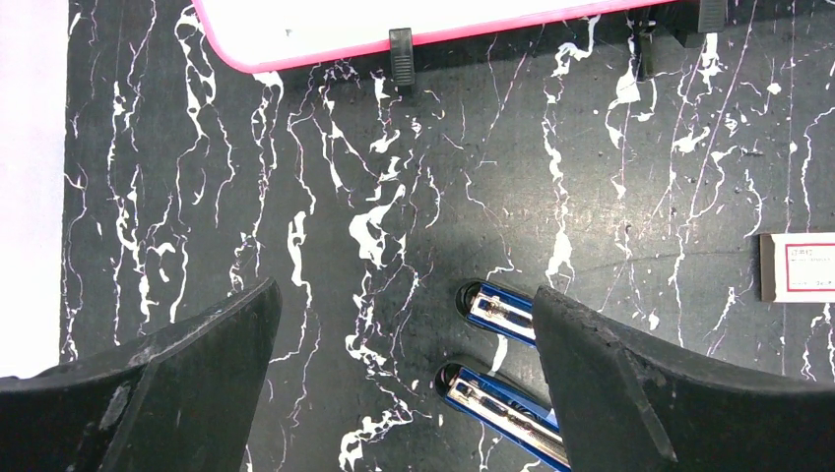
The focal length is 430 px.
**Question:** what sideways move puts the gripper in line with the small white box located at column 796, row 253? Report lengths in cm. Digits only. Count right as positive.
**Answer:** +21.6

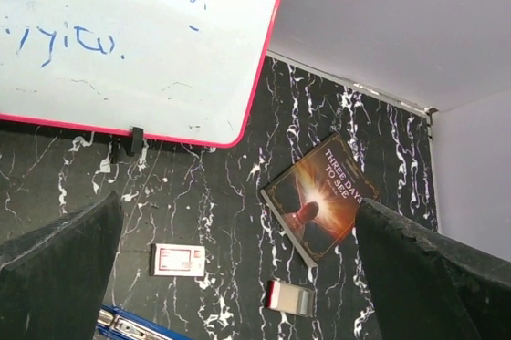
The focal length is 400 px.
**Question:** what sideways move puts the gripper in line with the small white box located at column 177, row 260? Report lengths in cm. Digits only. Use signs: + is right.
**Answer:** -7.9

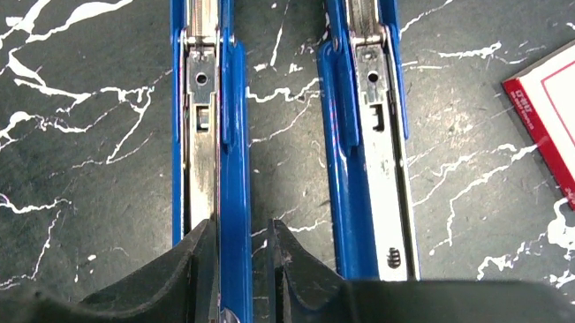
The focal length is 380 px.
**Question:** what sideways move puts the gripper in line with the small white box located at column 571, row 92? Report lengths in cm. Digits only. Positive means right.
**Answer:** +14.0

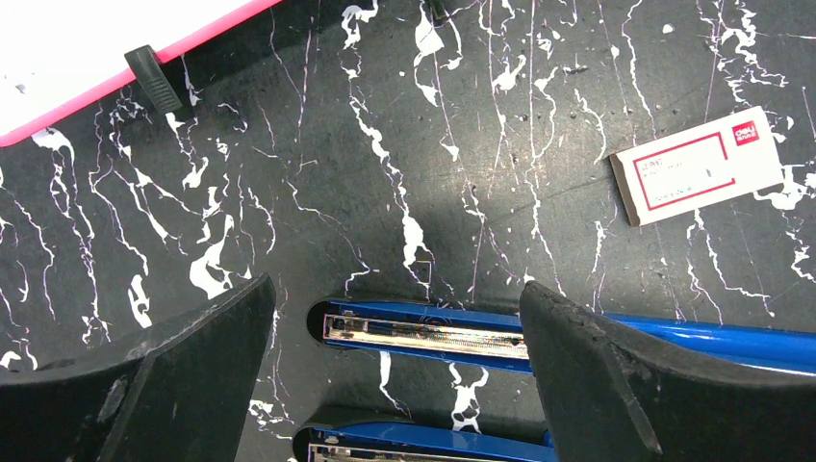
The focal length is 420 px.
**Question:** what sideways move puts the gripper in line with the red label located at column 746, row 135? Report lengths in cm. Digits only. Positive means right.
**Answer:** +16.8

